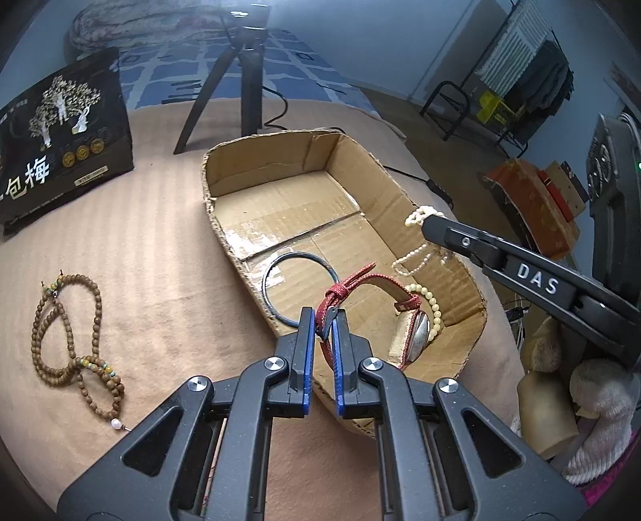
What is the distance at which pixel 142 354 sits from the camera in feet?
0.468

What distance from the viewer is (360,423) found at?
11.2 cm

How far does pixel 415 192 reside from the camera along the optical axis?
35.8cm

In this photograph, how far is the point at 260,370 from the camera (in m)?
0.073

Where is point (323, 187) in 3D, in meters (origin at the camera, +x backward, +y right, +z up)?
(-0.284, 0.003, 0.077)

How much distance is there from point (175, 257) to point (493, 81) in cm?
209.0

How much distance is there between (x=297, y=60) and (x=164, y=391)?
0.850m

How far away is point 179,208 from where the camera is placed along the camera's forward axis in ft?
0.712

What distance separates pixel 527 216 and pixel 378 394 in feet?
5.286

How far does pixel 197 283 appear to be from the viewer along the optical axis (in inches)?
7.42

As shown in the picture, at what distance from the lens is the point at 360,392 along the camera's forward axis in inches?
2.68

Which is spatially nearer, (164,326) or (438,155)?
(164,326)

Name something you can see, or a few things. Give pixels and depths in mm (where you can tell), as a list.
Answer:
- open cardboard box (257, 160): 233 mm
- watch (417, 335): 171 mm
- black printed bag (60, 132)
- dark bangle (299, 289)
- cream bead bracelet (435, 305)
- brown bead necklace (72, 333)

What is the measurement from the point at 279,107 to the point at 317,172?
0.176 m

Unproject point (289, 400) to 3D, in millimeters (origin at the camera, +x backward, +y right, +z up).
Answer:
(-65, -10, -45)

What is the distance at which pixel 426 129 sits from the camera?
1.440 meters

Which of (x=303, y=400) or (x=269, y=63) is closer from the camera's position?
(x=303, y=400)

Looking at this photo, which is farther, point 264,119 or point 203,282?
point 264,119
